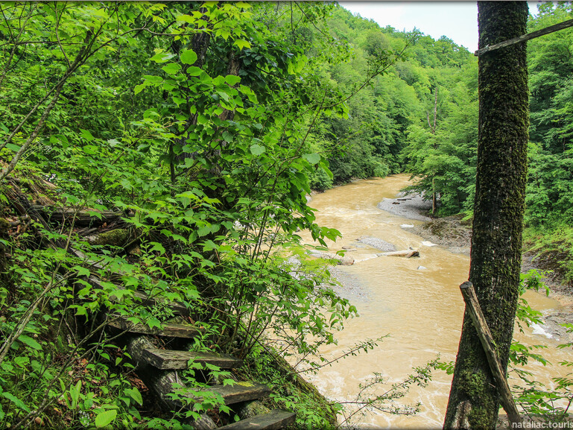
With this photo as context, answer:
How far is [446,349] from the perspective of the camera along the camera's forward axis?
21.8ft

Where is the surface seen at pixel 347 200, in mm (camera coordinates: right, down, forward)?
(4411, -1084, 23568)

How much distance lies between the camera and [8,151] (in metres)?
2.13

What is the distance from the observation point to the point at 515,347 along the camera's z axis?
2.88m

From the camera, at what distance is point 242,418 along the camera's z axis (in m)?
2.30

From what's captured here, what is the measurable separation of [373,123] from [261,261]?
146cm

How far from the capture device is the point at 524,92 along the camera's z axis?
97.5 inches

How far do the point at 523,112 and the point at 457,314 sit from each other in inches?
275

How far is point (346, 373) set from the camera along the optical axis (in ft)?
18.9

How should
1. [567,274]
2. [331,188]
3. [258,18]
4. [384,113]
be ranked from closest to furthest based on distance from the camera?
1. [258,18]
2. [567,274]
3. [331,188]
4. [384,113]

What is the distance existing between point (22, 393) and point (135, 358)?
658 millimetres

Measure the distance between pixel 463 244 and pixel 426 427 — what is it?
1128 centimetres

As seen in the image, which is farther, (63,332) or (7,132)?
(63,332)

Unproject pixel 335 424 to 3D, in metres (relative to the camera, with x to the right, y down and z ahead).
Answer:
(0.47, 2.00, 3.08)

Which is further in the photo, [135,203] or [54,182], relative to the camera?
[54,182]

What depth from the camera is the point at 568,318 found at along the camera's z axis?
305 inches

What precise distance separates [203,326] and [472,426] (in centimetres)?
213

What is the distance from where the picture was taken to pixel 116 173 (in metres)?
1.89

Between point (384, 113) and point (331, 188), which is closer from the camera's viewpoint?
point (331, 188)

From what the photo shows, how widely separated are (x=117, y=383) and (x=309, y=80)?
3.16m

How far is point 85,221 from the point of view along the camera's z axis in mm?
3282

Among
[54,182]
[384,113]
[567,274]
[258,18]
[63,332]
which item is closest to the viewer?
[63,332]

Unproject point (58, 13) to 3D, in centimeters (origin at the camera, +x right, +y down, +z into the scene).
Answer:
(-126, -111, 174)
